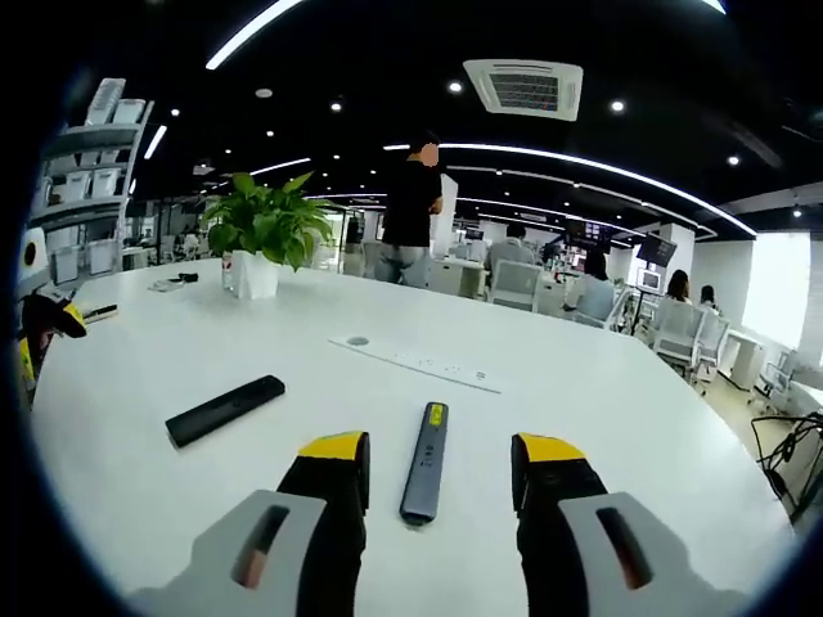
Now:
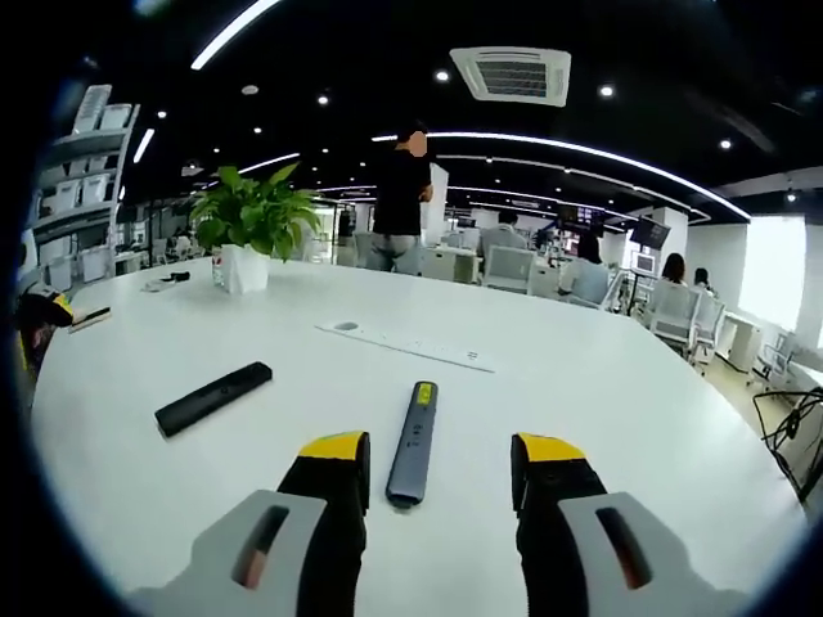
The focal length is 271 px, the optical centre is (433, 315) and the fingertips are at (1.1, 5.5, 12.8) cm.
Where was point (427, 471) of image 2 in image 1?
[439, 490]
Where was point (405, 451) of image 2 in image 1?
[418, 471]
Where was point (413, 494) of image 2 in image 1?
[425, 512]
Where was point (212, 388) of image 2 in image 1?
[224, 401]
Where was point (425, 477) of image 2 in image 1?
[436, 496]
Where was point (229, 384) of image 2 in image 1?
[241, 398]
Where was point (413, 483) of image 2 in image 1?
[425, 502]
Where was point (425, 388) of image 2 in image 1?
[436, 409]
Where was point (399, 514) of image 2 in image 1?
[412, 531]
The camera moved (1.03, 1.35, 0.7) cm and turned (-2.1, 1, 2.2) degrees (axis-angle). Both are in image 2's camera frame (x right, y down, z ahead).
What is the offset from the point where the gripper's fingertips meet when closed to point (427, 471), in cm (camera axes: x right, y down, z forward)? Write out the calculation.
Match in image 1: (439, 490)
Lens distortion: too large to triangulate
Estimated depth ≈ 16.6 cm
Right of the camera ≈ -0.4 cm
Down from the camera ≈ 10.9 cm
Offset = (right, down, depth) − fingertips = (-0.4, 10.9, 16.6) − (1.1, 5.5, 12.8) = (-1.5, 5.4, 3.8) cm
Between the fingers? no
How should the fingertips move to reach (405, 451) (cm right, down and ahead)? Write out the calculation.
Match in image 1: (418, 471)
Lens distortion: too large to triangulate
Estimated depth ≈ 18.0 cm
Right of the camera ≈ -2.1 cm
Down from the camera ≈ 10.0 cm
Offset = (right, down, depth) − fingertips = (-2.1, 10.0, 18.0) − (1.1, 5.5, 12.8) = (-3.2, 4.5, 5.2) cm
Between the fingers? no
